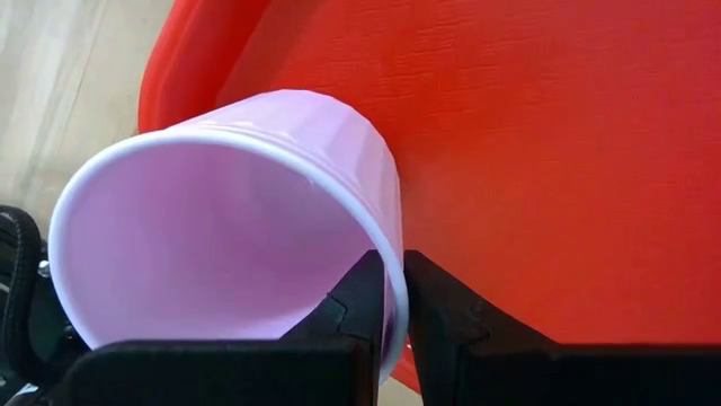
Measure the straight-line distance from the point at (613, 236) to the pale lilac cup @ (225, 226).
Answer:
17.8 cm
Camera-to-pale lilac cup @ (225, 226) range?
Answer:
15.3 cm
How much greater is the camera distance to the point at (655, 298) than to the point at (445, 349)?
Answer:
11.6 cm
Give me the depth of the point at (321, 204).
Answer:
17.1 cm
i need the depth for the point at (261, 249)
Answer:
16.3 cm
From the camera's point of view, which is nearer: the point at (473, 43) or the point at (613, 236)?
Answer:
The point at (473, 43)
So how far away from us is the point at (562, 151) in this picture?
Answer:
15.8 cm
